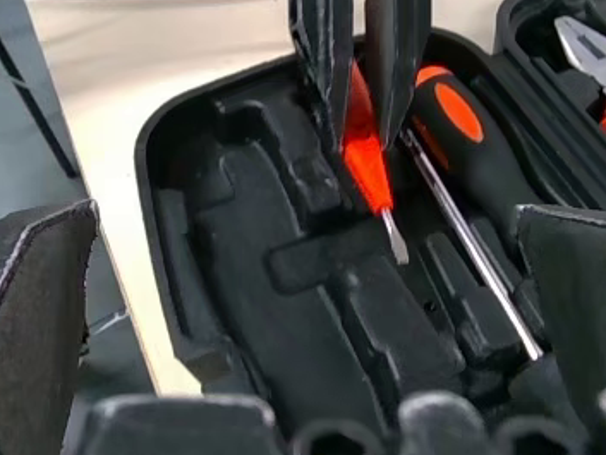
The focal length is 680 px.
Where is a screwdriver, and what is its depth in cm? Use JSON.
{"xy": [462, 136], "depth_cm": 23.6}
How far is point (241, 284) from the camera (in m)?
0.23
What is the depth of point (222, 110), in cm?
25.1
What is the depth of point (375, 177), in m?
0.23
